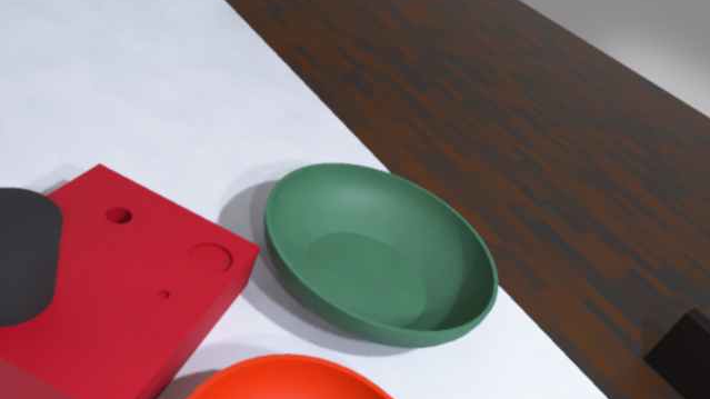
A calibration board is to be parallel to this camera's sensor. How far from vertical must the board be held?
about 33°

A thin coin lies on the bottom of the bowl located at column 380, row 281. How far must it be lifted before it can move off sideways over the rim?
about 50 mm

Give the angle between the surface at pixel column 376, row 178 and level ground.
about 80°

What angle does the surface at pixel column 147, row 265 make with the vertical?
about 90°

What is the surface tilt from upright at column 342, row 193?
about 42°

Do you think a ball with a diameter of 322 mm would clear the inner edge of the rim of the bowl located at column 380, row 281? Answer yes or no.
no

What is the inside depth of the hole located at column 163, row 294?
about 3 mm

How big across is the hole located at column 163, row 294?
about 8 mm

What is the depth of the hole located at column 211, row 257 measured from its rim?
about 3 mm

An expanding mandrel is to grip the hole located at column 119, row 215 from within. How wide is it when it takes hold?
about 19 mm

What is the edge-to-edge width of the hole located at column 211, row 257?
about 32 mm

